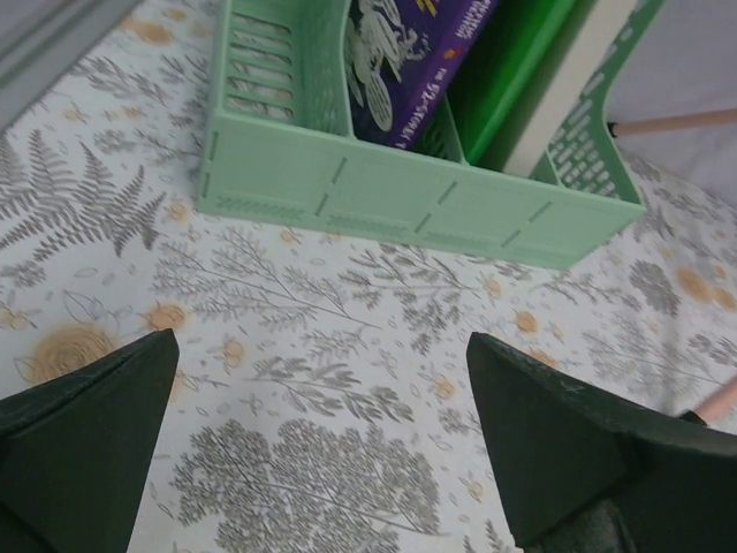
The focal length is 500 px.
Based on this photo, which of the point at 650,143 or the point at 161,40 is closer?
the point at 161,40

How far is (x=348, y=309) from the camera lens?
34.7 centimetres

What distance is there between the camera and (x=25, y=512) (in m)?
0.07

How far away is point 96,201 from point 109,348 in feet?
0.35

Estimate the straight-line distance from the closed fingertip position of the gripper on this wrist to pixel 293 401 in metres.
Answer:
0.16

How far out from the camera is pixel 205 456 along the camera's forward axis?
26.1 centimetres

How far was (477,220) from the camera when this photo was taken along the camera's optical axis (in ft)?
1.25

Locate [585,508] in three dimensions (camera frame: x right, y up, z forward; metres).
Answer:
(0.036, -0.039, 0.085)

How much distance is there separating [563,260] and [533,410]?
0.37 m

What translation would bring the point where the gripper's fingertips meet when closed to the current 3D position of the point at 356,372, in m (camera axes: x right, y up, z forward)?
(0.006, -0.042, 0.175)

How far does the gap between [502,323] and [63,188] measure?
33.1cm

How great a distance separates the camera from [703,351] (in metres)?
0.48

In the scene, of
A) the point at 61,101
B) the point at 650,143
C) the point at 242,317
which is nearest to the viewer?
the point at 242,317

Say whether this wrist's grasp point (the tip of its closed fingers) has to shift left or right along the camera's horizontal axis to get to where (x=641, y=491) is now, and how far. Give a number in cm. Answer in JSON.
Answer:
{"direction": "right", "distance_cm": 5.3}

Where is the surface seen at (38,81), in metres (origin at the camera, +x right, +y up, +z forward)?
(-0.244, 0.144, 0.344)

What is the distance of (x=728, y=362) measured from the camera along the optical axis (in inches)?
19.12

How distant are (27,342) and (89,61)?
0.24 m

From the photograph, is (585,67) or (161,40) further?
(161,40)

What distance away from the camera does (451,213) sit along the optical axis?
369mm

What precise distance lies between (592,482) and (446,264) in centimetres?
32.7

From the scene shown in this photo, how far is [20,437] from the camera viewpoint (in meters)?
0.07

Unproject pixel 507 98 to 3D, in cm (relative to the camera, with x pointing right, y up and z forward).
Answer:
(8.2, 10.6, 30.4)

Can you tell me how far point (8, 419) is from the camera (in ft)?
0.25

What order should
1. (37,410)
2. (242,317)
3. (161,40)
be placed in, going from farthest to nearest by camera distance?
(161,40), (242,317), (37,410)

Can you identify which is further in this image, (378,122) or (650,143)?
(650,143)

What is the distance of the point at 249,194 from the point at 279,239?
0.04 metres

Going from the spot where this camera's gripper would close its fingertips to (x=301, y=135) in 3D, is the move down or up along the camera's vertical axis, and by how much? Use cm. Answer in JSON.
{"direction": "up", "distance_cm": 10.3}
